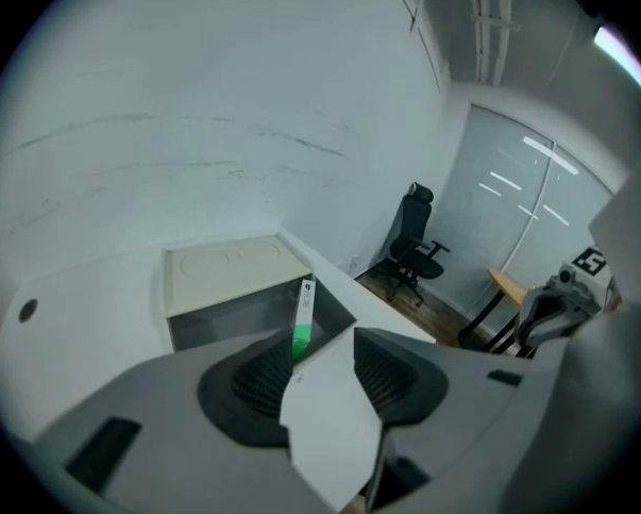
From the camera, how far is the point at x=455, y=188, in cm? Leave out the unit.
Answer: 136.8
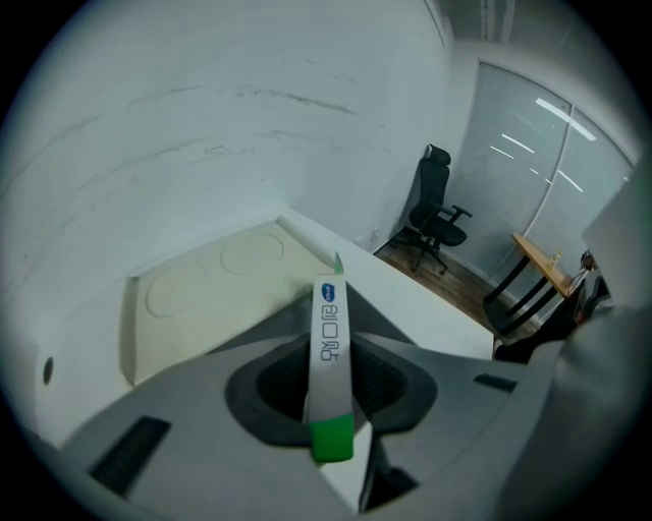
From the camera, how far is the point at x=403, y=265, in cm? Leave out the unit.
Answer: 139.4
